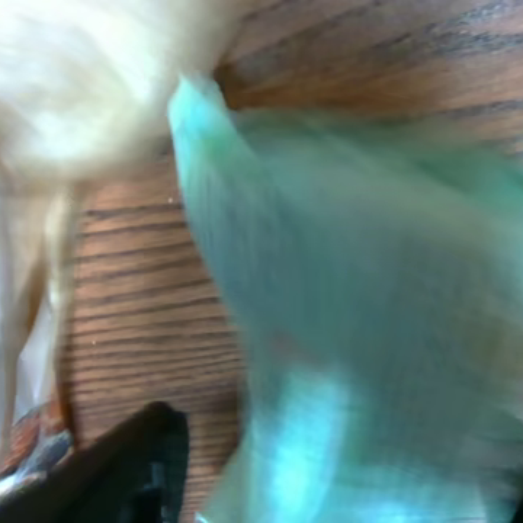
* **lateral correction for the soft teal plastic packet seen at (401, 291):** Right.
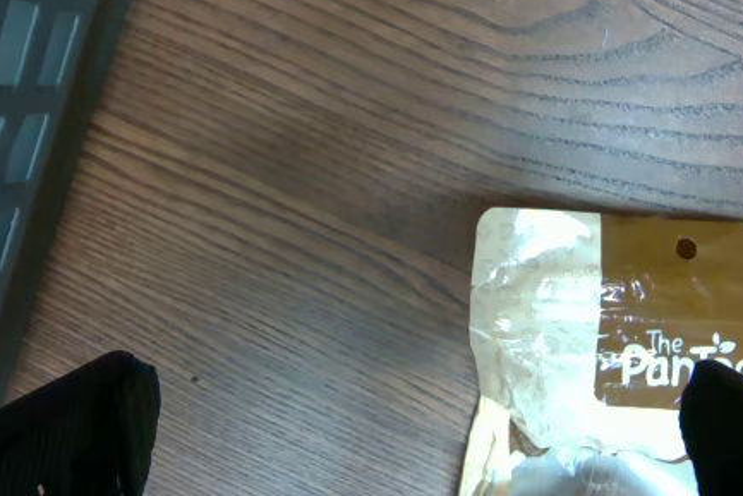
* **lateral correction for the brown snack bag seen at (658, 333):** Right.
